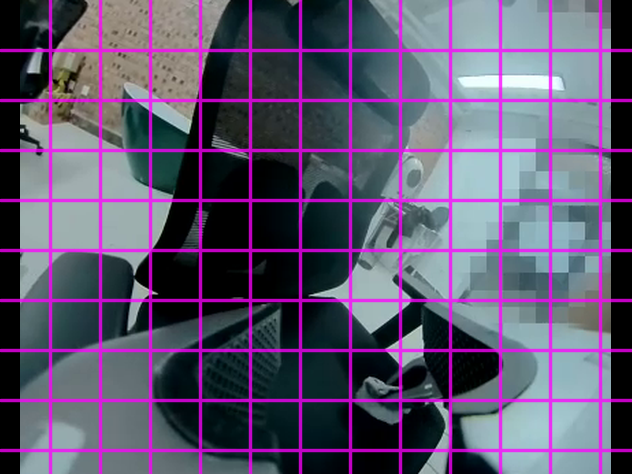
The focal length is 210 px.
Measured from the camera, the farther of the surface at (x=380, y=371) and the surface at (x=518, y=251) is the surface at (x=518, y=251).
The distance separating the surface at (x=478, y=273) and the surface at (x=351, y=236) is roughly 100.5 inches.
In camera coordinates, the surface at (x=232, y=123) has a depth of 11.4 inches.
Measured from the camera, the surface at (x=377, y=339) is 20.1 inches away.
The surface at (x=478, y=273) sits 83.0 inches from the camera.
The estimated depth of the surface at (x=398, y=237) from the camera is 96.4 inches.
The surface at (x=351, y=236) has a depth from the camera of 20.2 inches.
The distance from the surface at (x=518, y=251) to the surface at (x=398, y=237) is 60.6 inches.
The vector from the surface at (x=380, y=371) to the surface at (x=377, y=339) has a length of 4.4 inches.
